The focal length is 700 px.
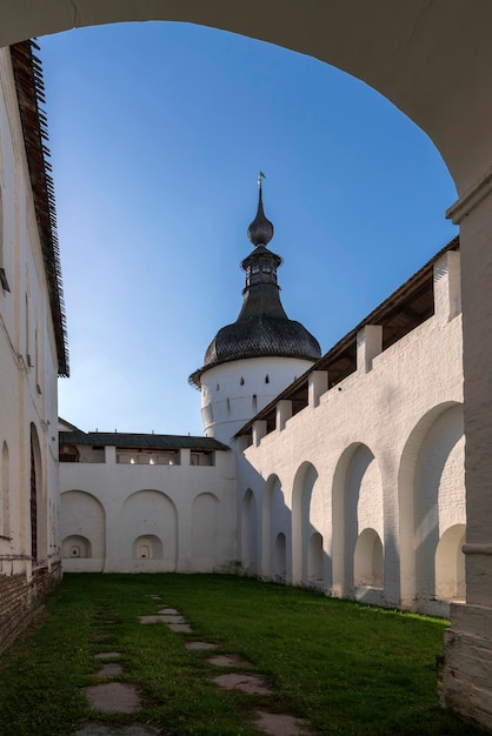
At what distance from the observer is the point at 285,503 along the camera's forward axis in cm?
2067

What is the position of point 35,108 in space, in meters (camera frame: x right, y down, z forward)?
(-3.18, -3.93, 10.64)

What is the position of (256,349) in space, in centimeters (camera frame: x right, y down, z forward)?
(43, -78, 2988)

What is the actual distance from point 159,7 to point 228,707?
422 centimetres

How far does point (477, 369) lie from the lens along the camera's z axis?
4.18m

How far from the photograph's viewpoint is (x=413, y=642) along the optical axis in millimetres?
8023

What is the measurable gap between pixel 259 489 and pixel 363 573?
8.98 metres

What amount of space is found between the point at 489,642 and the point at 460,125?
2902 millimetres

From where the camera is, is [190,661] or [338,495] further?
[338,495]

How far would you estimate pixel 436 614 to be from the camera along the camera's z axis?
1156 centimetres

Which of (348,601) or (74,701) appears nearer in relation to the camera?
(74,701)

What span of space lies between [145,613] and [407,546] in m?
4.70

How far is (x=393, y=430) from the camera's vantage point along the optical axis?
1300cm

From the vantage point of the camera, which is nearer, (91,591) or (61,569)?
(91,591)

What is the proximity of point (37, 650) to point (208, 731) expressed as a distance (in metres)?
3.86

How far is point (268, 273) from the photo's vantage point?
1336 inches

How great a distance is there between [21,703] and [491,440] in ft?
11.8

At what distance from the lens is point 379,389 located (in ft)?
45.3

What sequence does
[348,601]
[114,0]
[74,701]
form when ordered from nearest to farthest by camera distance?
[114,0] < [74,701] < [348,601]

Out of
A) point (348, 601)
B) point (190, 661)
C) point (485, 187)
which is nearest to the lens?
point (485, 187)

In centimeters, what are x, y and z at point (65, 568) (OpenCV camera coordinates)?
(-667, 741, 2597)

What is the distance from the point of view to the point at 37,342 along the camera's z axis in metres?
14.9

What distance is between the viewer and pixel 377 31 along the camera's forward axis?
369 cm
